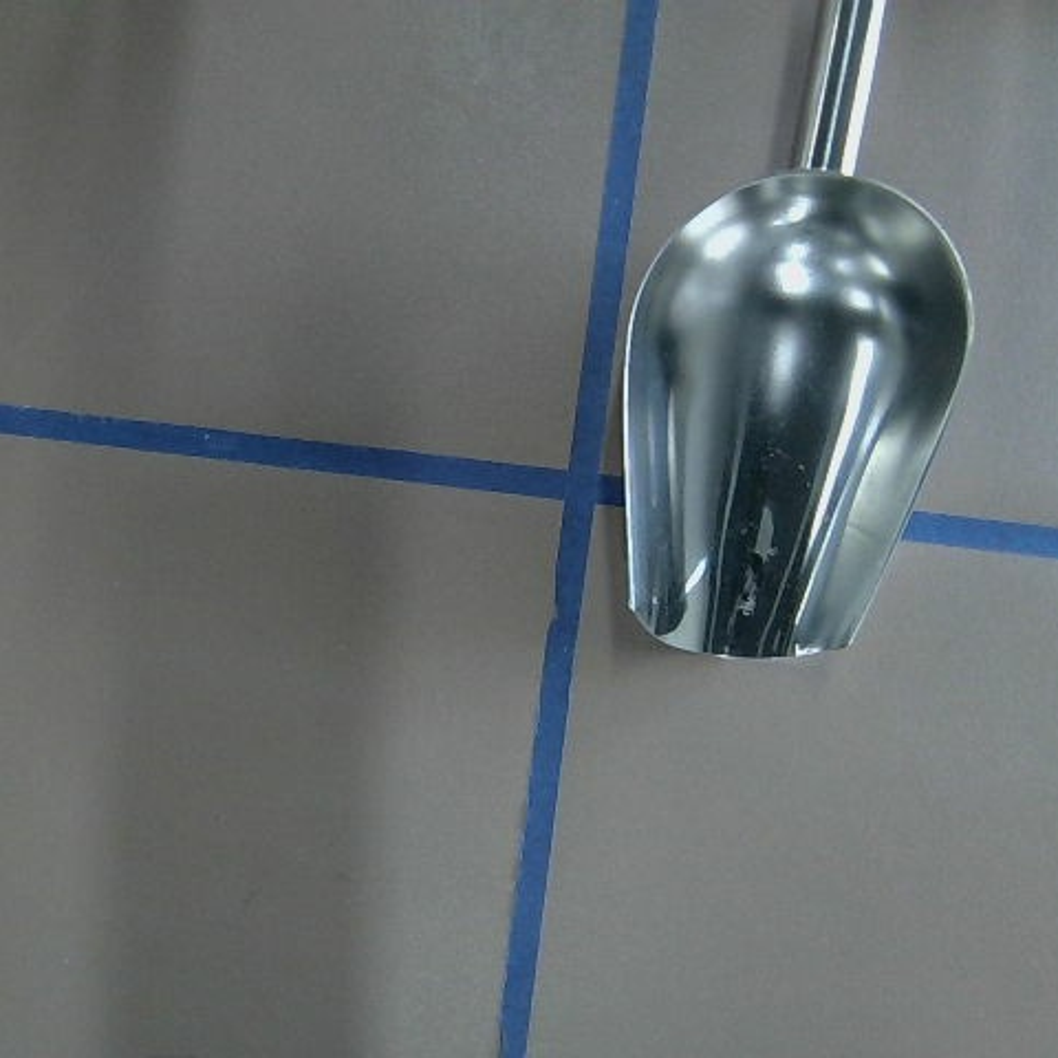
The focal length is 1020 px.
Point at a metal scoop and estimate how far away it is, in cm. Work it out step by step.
Pixel: (794, 422)
Edge pixels: (707, 652), (879, 50)
Span in the image = √((879 − 707)² + (652 − 50)²) = 626 px
Physical span ≈ 20.3 cm
Depth = focal length × physical span / span in the image = 1020 × 20.3 / 626 = 33.1 cm
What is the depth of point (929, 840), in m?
0.330
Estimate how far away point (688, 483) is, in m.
0.310
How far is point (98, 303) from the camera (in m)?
0.341
